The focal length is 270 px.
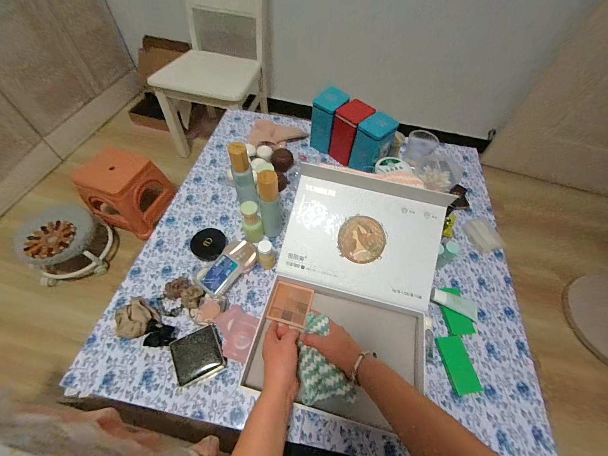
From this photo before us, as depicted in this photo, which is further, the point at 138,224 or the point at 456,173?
the point at 138,224

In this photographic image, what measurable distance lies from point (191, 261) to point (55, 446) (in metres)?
0.379

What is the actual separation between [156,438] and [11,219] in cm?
127.9

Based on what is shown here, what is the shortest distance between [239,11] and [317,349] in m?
1.496

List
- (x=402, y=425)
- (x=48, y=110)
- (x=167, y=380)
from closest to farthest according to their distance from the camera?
(x=402, y=425) < (x=167, y=380) < (x=48, y=110)

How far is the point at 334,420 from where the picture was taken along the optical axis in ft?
1.380

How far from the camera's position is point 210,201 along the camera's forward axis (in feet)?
2.131

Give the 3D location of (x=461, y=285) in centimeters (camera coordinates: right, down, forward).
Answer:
(33.5, 12.2, 56.5)

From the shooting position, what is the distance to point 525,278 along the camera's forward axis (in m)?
1.310

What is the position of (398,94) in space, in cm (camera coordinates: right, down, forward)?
(58.3, -82.4, 164.0)

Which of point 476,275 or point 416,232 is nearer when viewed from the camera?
point 416,232

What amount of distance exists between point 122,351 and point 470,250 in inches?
28.74

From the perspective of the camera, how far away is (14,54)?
3.837 ft

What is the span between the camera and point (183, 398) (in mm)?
426

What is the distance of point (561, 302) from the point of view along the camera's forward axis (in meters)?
1.166

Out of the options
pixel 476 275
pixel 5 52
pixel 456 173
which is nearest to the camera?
pixel 476 275

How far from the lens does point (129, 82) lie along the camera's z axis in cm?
168.5

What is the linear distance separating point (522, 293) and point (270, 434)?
1508mm

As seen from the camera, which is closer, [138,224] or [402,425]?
[402,425]

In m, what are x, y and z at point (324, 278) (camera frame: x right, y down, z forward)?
(0.038, 0.095, 0.501)

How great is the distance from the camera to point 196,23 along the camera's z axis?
53.12 inches

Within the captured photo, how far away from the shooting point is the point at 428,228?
503mm

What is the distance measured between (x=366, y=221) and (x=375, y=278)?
0.359 feet
